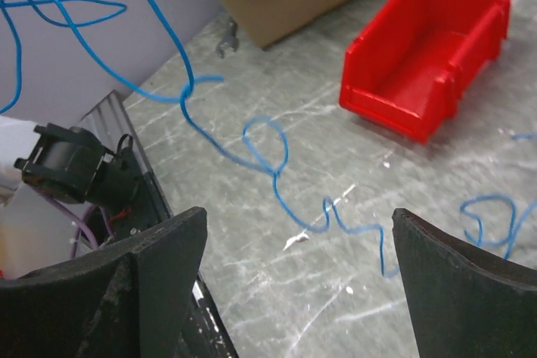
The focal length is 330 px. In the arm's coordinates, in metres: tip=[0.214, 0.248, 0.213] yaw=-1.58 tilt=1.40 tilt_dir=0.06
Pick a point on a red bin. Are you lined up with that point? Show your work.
Red bin: at (417, 55)
Going straight down, the gripper lands at: (388, 291)
Error right in the picture ≈ 0.071 m
Error up in the picture ≈ 0.287 m
Picture right, in the arm's axes = (cos(yaw), sin(yaw)) = (cos(-1.58), sin(-1.58)) = (-0.009, -1.000)
Picture up, in the arm's axes = (-sin(yaw), cos(yaw)) = (1.000, -0.009)
Move = error right × picture right + error up × picture up = 0.071 × (-0.009, -1.000) + 0.287 × (1.000, -0.009) = (0.286, -0.074) m
Target = tip + move = (0.214, 0.248) + (0.286, -0.074) = (0.500, 0.174) m
Distance to move = √(0.286² + (-0.074)²) = 0.295 m
Lined up (within 0.02 m)? 0.295 ≥ 0.02, so no
